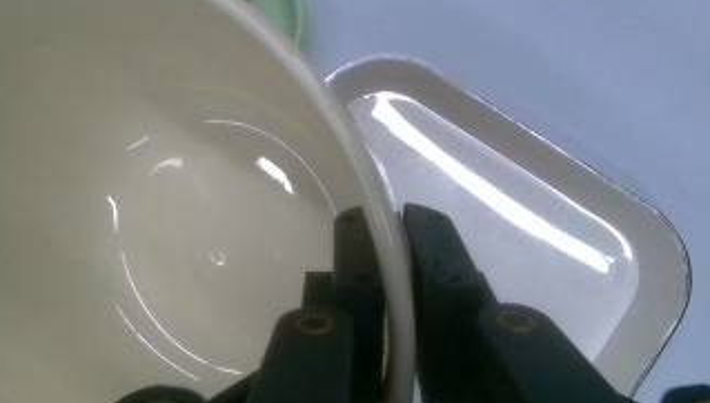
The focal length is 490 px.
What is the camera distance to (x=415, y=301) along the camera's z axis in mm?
81

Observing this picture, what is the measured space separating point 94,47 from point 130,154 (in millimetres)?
46

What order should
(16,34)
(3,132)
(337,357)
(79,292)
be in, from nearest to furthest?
(337,357)
(16,34)
(3,132)
(79,292)

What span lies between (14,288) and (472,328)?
15.9cm

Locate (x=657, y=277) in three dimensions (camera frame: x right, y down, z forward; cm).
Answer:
(12.3, 3.1, 19.8)

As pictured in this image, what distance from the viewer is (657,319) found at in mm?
199

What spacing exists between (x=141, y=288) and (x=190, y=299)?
1.8 centimetres

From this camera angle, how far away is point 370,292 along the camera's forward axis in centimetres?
7.7

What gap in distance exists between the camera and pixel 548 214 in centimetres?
19.8

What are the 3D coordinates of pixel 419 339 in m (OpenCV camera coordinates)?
(0.010, 0.023, 0.079)

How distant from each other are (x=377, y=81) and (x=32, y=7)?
0.394 feet

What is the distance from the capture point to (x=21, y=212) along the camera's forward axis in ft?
0.52

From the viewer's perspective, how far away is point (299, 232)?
0.16 m

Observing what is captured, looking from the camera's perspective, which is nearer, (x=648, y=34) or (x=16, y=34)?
(x=16, y=34)

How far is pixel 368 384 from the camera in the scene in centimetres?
7.7

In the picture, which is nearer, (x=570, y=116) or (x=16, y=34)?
(x=16, y=34)

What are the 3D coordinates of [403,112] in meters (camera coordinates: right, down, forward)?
(0.020, -0.036, 0.197)

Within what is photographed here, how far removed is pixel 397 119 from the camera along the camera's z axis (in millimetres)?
197

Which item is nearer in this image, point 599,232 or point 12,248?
point 12,248

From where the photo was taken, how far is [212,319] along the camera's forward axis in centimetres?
16.9

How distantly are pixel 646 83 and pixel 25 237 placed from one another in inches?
9.56

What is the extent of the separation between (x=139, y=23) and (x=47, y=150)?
69mm

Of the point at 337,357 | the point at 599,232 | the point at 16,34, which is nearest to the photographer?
the point at 337,357
